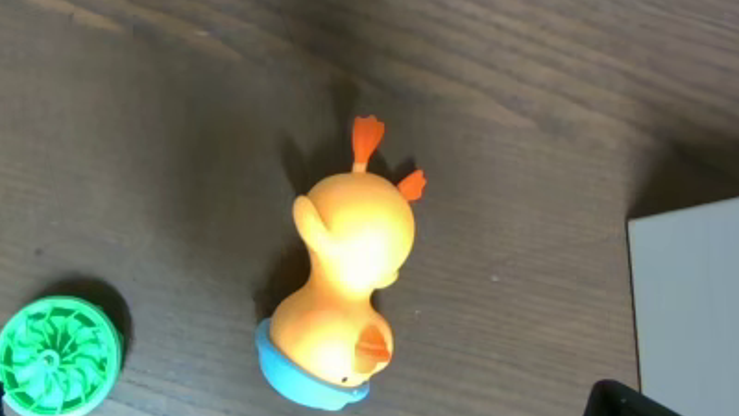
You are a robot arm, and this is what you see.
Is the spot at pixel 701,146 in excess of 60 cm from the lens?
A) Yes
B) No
B
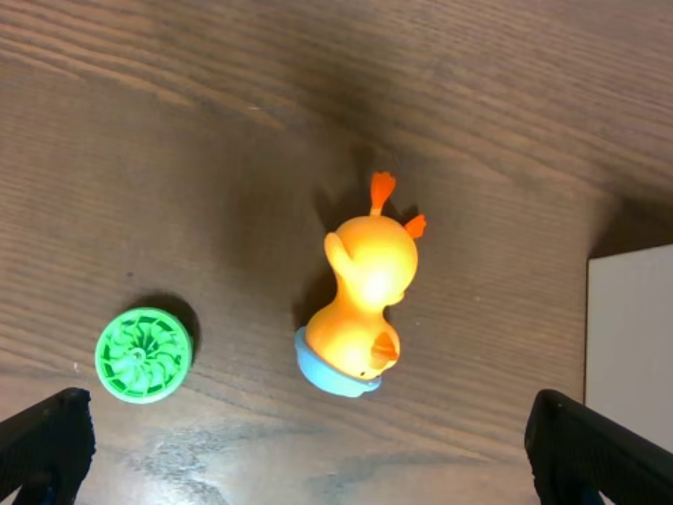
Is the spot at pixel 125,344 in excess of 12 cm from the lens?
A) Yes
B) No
A
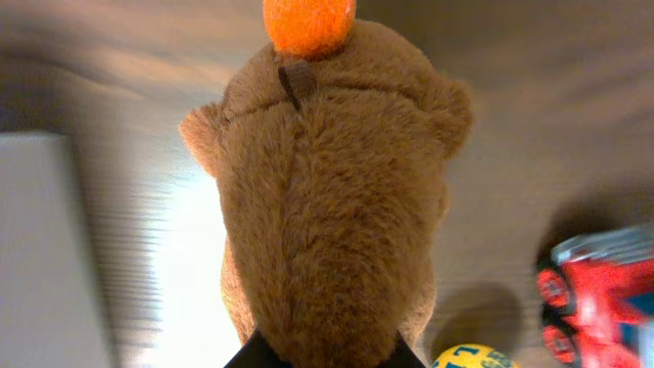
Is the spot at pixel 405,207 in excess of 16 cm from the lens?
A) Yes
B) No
B
